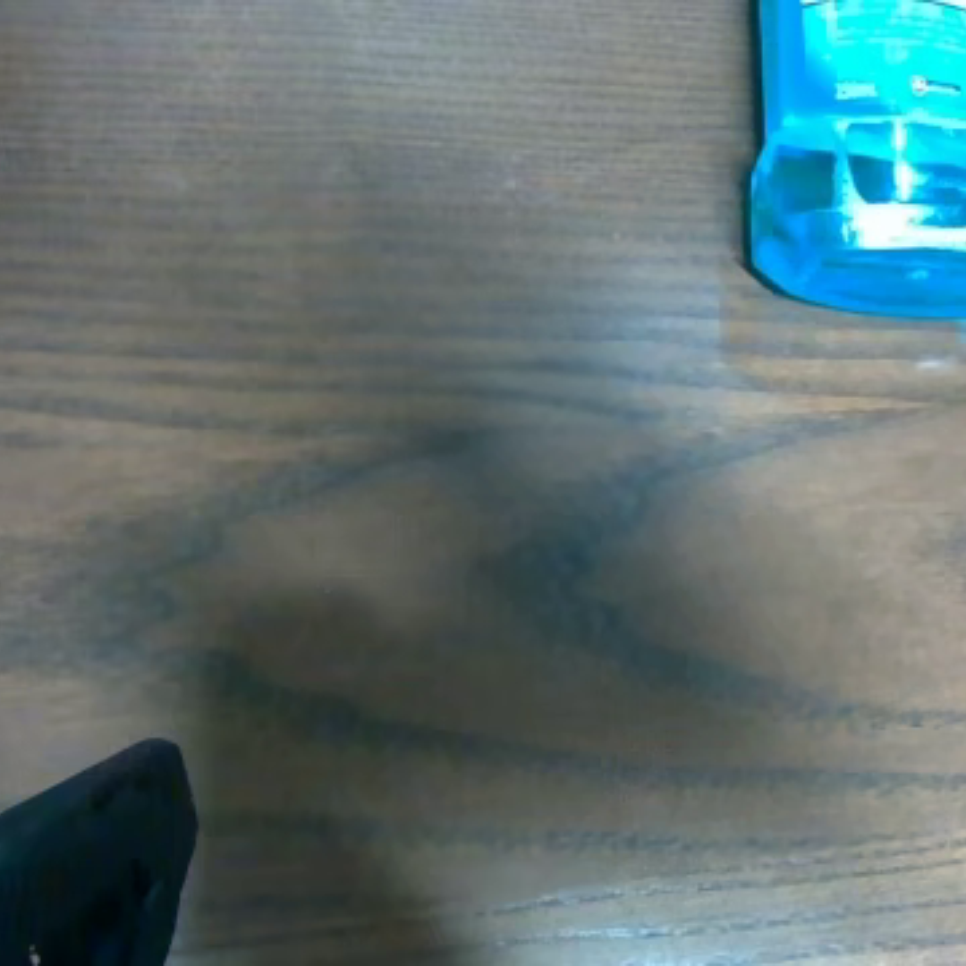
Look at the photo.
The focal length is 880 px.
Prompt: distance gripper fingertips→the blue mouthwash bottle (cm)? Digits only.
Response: 15.0

